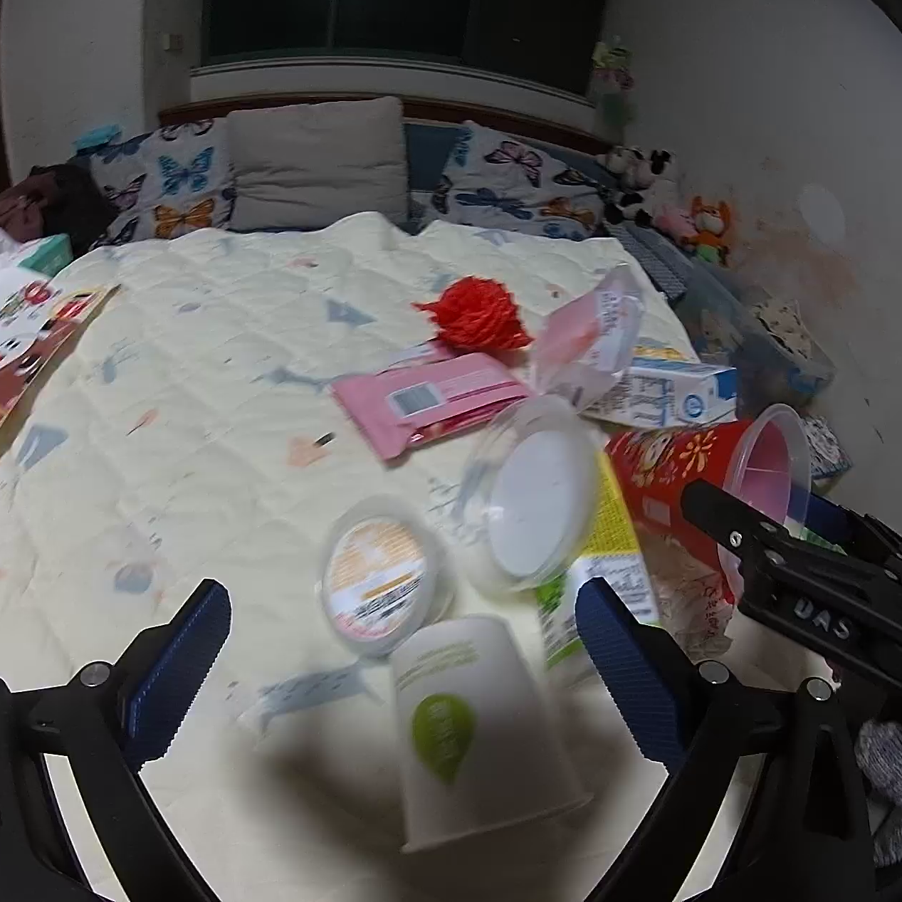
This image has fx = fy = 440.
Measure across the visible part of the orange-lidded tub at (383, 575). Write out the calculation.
Real span ≈ 6.3 cm
Opposite edges: (326, 616), (432, 532)
Span in pixels = √((432 - 326)² + (616 - 532)²) = 135 px
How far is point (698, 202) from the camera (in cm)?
102.0
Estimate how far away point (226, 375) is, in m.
0.302
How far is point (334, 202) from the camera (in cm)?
123.0
